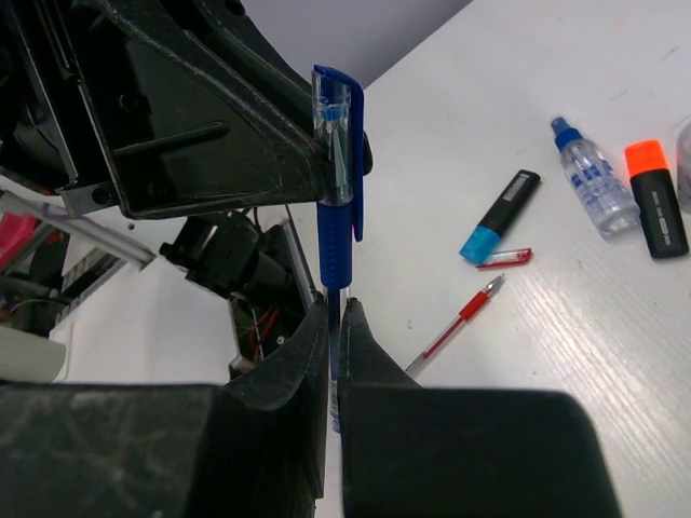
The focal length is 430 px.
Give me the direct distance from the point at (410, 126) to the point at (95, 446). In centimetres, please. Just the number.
55.4

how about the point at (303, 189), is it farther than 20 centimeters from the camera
no

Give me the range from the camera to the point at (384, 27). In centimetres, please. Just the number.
64.8

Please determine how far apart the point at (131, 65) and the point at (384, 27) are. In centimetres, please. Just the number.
60.2

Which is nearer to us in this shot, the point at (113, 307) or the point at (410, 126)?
point at (410, 126)

